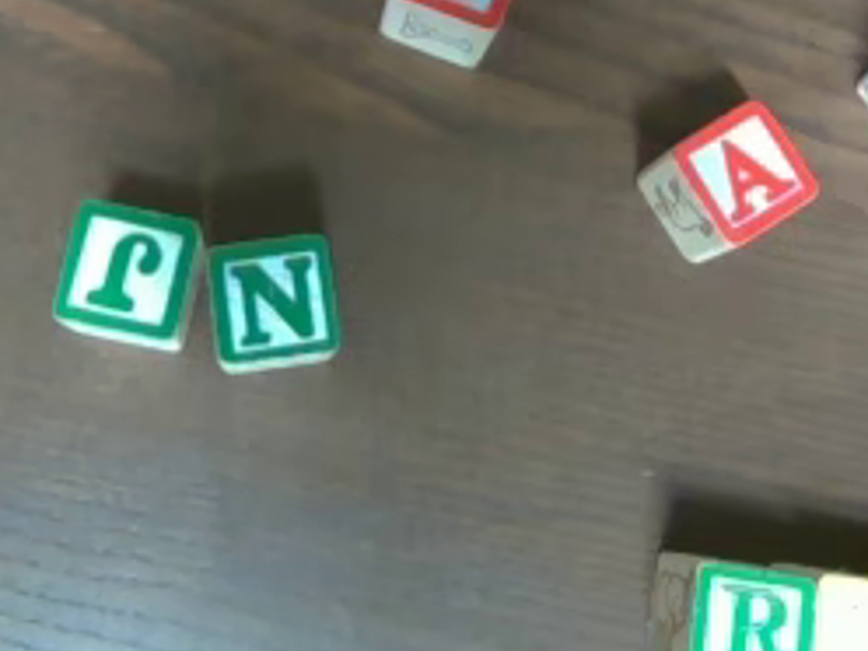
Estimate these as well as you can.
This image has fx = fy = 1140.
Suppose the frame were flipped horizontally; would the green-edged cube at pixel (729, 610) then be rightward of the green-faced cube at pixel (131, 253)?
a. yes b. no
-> b
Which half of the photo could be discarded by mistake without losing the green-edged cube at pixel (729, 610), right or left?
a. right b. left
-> b
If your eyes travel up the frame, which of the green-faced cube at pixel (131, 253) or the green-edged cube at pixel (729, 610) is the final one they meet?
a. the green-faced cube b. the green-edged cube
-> a
